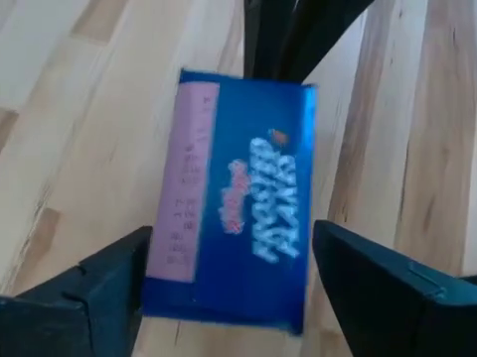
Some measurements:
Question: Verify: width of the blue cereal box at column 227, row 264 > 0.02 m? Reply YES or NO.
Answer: YES

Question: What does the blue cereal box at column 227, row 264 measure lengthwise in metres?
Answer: 0.066 m

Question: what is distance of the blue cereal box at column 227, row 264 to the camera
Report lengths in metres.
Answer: 0.081 m

